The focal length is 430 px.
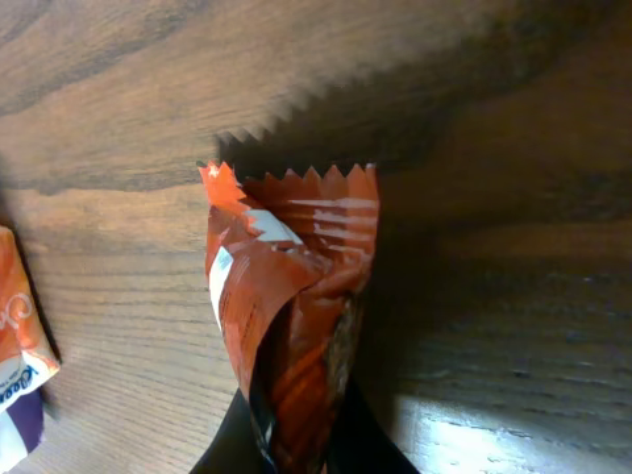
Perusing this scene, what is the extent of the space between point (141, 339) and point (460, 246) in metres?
0.104

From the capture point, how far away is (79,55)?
0.093 meters

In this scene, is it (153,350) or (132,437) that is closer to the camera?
(153,350)

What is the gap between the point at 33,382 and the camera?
17.1 centimetres

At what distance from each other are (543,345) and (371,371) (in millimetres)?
34

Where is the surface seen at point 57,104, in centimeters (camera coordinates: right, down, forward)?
(-6.6, -3.4, 10.5)

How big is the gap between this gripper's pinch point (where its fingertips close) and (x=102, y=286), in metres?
0.073

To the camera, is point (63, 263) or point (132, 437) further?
point (132, 437)

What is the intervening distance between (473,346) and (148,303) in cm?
8.8

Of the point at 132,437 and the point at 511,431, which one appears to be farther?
the point at 132,437

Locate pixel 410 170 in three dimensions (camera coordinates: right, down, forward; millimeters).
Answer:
(15, -11, 69)

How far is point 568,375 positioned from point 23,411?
23.3cm

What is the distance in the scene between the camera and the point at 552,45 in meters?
0.055

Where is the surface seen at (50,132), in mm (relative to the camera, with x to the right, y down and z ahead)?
(-72, -29, 111)

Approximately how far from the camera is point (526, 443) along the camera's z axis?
3.13 inches

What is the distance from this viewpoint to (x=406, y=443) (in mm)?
94

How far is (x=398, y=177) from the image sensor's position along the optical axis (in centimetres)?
7.1

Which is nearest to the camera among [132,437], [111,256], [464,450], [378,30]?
[378,30]

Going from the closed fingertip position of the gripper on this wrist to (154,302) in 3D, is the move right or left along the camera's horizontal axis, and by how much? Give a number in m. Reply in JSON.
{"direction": "left", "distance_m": 0.040}

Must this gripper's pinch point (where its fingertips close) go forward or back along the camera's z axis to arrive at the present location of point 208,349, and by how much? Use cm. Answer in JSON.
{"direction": "forward", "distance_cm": 2.2}

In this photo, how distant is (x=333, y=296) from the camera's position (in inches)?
2.50

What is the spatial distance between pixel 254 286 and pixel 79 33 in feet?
0.237

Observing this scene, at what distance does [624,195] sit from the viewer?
0.057m

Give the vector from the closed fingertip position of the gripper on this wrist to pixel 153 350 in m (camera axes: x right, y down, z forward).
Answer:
(-0.045, 0.001, 0.036)

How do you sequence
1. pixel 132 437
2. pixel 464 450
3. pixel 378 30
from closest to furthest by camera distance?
pixel 378 30 → pixel 464 450 → pixel 132 437

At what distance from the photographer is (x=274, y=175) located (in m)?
0.083
